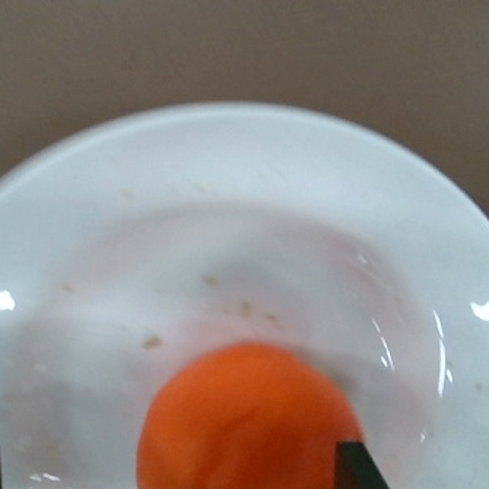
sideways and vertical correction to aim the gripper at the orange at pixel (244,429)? To center the orange at pixel (244,429) on the tool axis, the gripper moves 0.9 in to the right and 0.2 in up.
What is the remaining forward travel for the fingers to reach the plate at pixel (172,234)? Depth-wise, along the approach, the plate at pixel (172,234) lies in front of the fingers by 1.2 in.
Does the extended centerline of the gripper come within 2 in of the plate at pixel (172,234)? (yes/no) no
